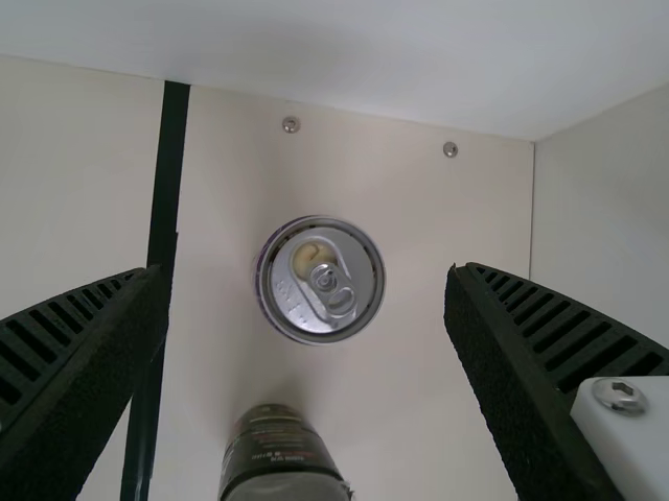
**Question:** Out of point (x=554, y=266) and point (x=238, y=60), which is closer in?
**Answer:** point (x=238, y=60)

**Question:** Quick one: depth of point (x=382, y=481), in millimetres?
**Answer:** 328

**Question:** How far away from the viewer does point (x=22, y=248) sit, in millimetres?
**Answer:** 282

